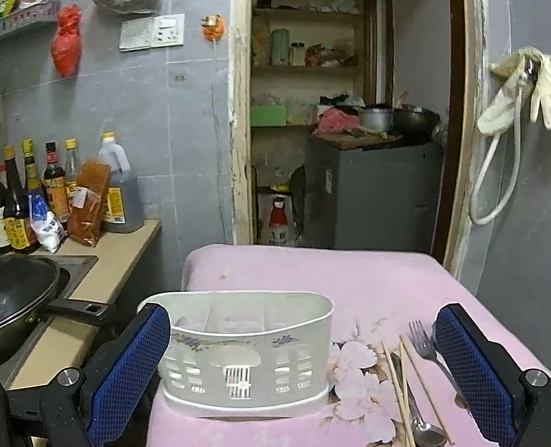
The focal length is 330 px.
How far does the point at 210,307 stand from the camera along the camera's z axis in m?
0.34

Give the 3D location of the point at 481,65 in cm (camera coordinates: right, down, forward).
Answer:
(62.2, -48.5, 78.0)

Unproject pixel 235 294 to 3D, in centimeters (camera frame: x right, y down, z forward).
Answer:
(-4.2, 7.4, 34.1)

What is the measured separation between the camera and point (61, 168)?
0.77 metres

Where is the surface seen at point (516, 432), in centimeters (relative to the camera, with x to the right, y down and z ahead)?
(5.5, 5.0, 5.0)

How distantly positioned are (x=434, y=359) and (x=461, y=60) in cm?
92.9

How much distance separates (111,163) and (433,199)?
126.6 cm

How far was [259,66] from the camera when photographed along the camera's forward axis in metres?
1.91

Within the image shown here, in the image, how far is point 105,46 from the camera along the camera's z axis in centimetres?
69.6

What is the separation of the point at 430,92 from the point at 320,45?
93.9 centimetres

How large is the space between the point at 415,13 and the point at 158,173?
58.93 inches

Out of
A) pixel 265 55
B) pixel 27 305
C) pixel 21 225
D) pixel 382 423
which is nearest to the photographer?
pixel 382 423

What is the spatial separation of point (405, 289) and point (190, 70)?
704 mm

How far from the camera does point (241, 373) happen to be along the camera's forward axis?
286 mm

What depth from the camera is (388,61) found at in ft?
5.80

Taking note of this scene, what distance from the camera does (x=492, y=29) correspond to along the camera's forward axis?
728 millimetres

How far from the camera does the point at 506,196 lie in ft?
2.70

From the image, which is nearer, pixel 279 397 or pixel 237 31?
pixel 279 397

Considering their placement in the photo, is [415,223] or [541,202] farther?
[415,223]

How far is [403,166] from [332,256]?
2.612 feet

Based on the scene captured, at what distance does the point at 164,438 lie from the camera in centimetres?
27.9

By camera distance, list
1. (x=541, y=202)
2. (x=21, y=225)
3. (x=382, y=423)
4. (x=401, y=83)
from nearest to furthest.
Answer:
(x=382, y=423)
(x=21, y=225)
(x=541, y=202)
(x=401, y=83)
